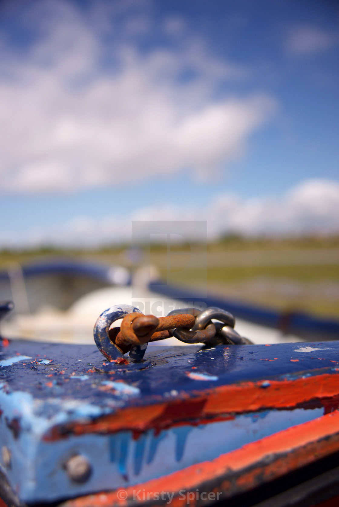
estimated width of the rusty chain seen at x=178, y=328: 26 millimeters
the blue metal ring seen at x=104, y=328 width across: 45 millimeters
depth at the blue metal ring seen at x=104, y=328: 358 millimeters
